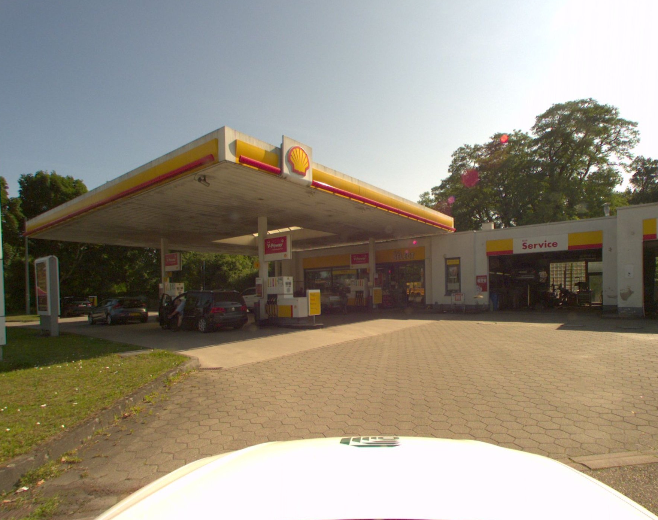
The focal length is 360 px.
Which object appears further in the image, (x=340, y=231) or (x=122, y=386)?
(x=340, y=231)

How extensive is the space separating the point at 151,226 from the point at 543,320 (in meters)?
18.3

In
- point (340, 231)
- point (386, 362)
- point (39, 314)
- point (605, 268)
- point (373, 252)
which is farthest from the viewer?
point (373, 252)

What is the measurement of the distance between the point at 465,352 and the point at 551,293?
64.9 ft

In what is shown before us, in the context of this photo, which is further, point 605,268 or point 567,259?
point 567,259

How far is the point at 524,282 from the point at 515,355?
1617 cm

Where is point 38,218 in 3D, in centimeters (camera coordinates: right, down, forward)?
(-1465, -199, 2049)

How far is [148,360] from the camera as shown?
8.03 meters

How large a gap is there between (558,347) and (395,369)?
4.48m

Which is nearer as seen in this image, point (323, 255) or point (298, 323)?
point (298, 323)

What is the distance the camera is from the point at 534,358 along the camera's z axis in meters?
7.08

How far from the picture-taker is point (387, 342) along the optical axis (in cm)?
1001

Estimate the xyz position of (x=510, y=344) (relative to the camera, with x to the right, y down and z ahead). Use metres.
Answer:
(4.74, 2.15, 8.86)

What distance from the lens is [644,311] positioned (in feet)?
43.7

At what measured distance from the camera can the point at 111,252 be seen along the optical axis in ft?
122

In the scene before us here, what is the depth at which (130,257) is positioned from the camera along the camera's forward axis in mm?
37091

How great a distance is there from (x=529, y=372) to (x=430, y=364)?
1.84 meters

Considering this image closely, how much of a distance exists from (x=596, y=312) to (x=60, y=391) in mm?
19672

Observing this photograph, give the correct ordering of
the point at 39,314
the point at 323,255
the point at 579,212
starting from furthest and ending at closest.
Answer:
the point at 579,212
the point at 323,255
the point at 39,314

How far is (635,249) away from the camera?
45.0 feet

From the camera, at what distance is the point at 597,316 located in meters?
13.7

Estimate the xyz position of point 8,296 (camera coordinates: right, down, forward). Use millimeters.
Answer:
(-6947, 844, 8660)

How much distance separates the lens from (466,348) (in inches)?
338
